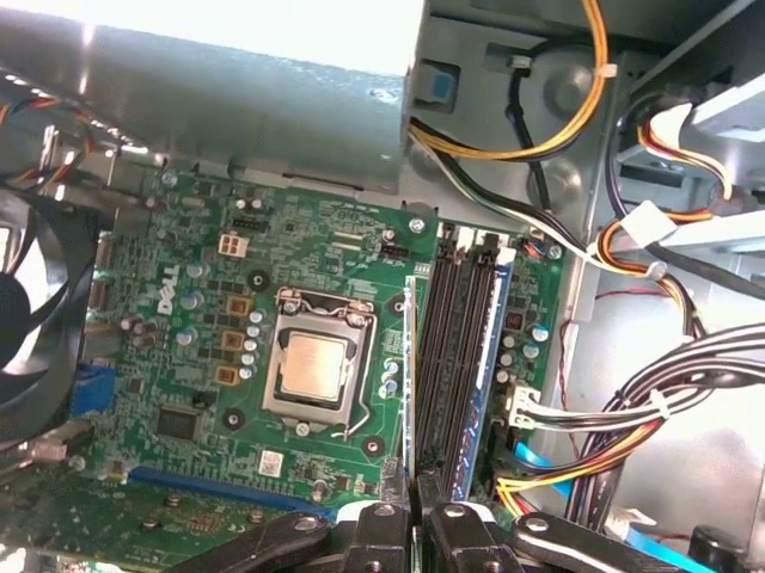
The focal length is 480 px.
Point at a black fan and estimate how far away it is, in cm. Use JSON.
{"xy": [46, 275], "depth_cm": 18.9}
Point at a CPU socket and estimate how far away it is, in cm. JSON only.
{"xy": [325, 331], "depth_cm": 24.6}
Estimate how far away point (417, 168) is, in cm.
26.0
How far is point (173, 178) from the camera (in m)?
0.249
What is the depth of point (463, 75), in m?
0.257
